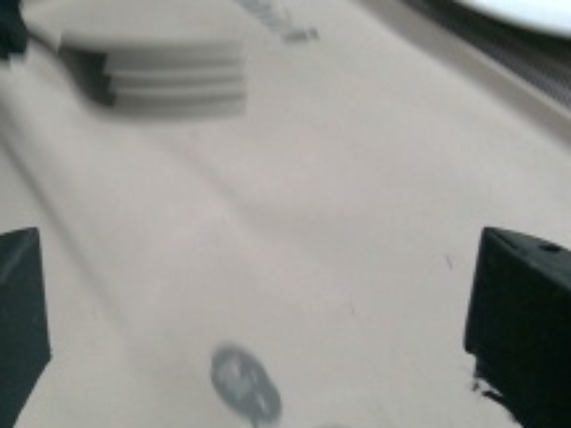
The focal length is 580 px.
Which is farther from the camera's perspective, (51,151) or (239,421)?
(51,151)

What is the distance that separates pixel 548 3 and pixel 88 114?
0.806ft

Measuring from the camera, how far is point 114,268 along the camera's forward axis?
22.6cm

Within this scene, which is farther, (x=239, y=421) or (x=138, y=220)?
(x=138, y=220)

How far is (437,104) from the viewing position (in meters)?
0.285

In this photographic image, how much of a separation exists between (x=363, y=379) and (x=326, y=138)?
0.114 m

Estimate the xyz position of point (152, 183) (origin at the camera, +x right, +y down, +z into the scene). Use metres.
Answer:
(-0.060, -0.014, 0.252)

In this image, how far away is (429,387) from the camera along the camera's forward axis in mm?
204

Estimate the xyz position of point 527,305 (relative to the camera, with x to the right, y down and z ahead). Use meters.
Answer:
(0.035, 0.014, 0.091)

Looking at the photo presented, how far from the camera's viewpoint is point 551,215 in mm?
249

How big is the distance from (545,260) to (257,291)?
142 millimetres

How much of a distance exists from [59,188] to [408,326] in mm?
158

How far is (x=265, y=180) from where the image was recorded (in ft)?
0.836

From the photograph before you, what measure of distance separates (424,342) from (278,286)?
0.184ft

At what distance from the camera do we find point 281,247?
0.772ft

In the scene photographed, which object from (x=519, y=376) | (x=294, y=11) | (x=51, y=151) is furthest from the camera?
(x=294, y=11)

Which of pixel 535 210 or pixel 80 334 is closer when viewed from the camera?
pixel 80 334

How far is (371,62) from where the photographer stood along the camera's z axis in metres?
0.303

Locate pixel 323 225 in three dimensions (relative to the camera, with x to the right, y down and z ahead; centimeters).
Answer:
(1.5, 0.5, 24.2)

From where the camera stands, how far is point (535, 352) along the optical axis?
0.089 meters

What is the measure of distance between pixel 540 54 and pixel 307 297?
7.36 inches

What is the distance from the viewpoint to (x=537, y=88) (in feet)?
0.975

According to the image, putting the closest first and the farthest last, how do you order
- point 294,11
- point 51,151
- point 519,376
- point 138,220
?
point 519,376 → point 138,220 → point 51,151 → point 294,11
